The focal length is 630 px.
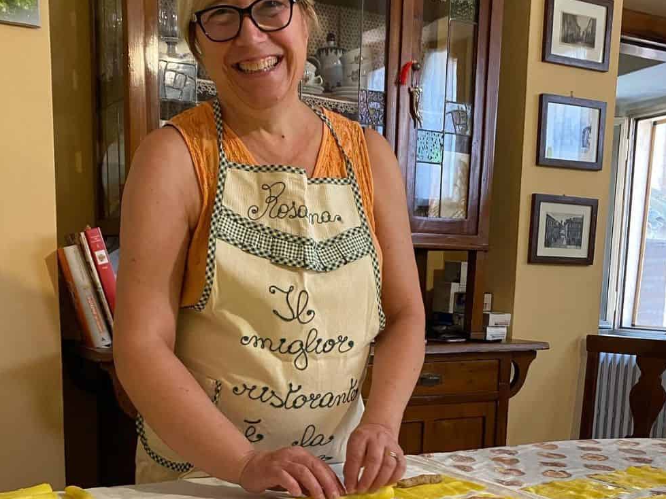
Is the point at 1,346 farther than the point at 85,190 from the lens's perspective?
No

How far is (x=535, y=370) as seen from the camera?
251 cm

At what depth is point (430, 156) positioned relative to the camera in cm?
220

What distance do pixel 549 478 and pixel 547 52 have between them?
186 centimetres

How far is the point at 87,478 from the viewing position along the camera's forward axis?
6.85 ft

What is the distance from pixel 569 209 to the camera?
2490 millimetres

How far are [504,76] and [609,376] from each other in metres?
2.31

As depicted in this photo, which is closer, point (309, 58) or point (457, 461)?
point (457, 461)

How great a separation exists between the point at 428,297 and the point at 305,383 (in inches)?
66.3

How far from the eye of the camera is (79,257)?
162cm

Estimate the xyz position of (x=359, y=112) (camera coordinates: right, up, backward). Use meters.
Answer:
(0.09, 0.45, -2.07)

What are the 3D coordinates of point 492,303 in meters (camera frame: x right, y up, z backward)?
(0.64, -0.22, -2.52)

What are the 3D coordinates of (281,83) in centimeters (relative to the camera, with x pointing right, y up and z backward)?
(-7, 23, -86)

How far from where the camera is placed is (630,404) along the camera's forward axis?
182cm

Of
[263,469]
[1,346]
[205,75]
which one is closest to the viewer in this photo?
[263,469]

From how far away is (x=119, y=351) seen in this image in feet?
2.63

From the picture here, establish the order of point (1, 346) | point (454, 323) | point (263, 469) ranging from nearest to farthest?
point (263, 469), point (1, 346), point (454, 323)

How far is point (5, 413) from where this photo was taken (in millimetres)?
1505

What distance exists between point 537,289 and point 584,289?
26cm

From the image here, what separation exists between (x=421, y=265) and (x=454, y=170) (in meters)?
0.42

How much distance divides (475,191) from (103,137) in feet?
4.08

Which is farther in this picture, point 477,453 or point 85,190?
point 85,190

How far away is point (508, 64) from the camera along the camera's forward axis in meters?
2.47
